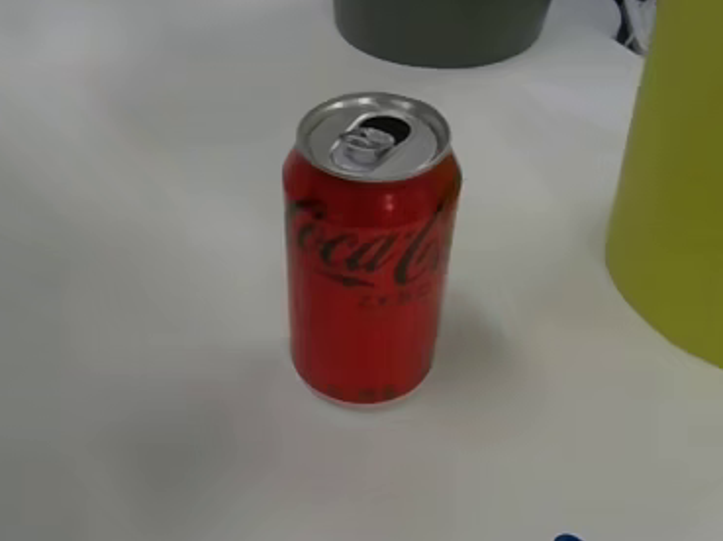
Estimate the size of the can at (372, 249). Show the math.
True size ≈ 13.0 cm
Edges: (372, 93), (372, 404)
Size in the image = 404 − 93 = 311 px
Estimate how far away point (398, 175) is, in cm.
26.0
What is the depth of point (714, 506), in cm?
30.7
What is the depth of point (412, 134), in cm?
27.5
